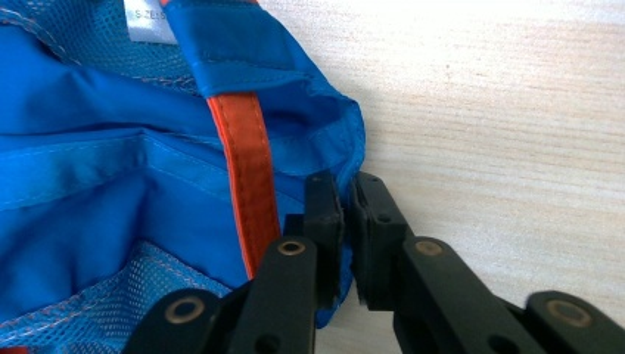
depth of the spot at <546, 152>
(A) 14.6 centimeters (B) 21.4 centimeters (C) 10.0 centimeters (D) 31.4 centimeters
C
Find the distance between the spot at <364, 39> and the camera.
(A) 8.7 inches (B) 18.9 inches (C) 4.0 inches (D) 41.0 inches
C
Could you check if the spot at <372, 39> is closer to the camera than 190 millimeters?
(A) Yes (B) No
A
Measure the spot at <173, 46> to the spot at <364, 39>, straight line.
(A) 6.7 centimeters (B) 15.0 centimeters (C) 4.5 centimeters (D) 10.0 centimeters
A
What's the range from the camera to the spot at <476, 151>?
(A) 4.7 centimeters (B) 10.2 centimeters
B
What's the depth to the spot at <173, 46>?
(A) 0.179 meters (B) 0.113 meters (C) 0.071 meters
B
